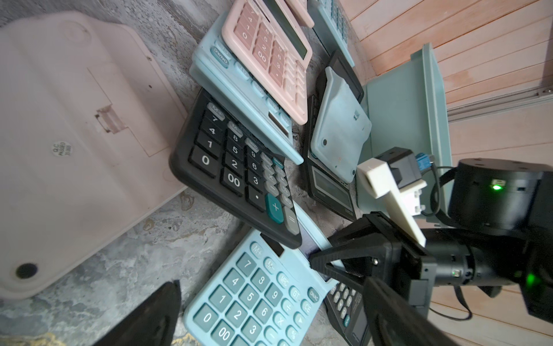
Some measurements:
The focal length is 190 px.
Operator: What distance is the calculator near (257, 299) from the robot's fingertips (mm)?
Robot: 105 millimetres
